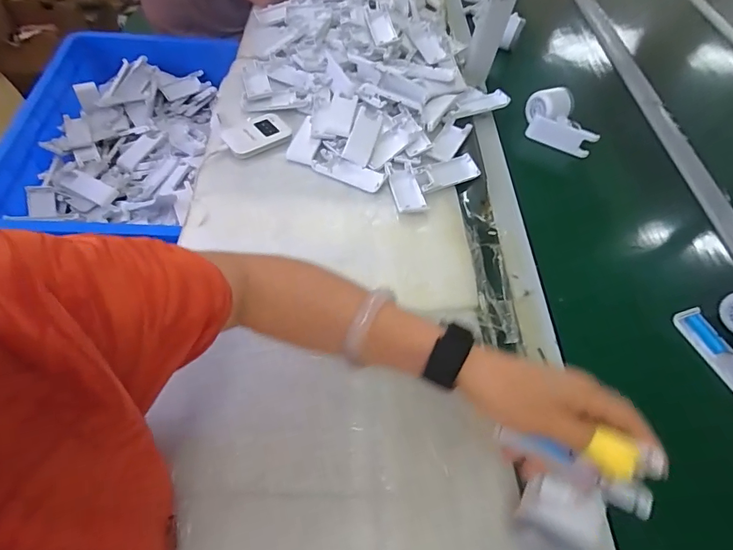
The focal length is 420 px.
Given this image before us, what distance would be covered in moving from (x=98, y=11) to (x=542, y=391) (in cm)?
233.6

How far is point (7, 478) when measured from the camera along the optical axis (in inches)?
6.36

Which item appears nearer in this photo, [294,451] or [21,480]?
[21,480]

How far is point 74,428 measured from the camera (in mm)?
188

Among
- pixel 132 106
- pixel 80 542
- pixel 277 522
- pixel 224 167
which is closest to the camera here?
pixel 80 542

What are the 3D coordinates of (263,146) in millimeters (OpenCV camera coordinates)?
(-147, -184, 597)

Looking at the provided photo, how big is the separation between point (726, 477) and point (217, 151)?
0.883m

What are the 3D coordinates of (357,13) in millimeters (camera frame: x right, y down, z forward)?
(-17, -459, 741)

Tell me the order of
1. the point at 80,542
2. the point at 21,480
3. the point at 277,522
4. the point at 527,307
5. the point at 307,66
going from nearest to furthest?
1. the point at 21,480
2. the point at 80,542
3. the point at 277,522
4. the point at 527,307
5. the point at 307,66

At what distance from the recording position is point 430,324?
345 millimetres

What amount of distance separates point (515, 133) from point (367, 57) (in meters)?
0.293

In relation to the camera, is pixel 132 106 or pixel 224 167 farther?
pixel 132 106

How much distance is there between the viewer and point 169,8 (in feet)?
3.209

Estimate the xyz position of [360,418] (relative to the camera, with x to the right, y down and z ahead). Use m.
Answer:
(-0.006, 0.135, 0.399)

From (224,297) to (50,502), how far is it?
14.4cm

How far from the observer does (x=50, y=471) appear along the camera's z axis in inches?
7.06

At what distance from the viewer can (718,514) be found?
0.650m

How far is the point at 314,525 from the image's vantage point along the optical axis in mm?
358

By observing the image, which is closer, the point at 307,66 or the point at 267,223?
the point at 267,223

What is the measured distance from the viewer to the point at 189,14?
3.210 ft

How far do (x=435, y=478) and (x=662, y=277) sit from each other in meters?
0.648

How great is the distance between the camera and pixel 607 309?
810 mm

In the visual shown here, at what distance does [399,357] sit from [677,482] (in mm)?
630
